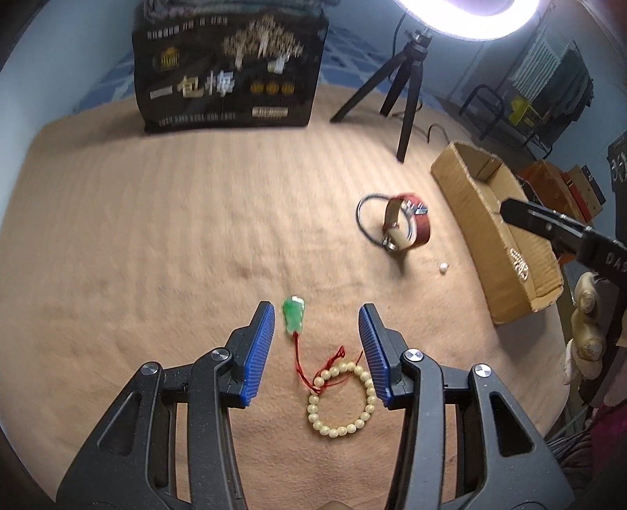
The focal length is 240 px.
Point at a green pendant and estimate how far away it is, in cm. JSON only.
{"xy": [292, 305], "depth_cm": 19.0}
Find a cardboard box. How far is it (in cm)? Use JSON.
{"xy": [477, 193], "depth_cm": 23.8}
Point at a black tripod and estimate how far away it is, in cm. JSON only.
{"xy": [410, 59], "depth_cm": 23.3}
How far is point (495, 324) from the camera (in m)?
0.230
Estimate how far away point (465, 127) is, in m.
1.373
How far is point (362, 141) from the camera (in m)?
0.328
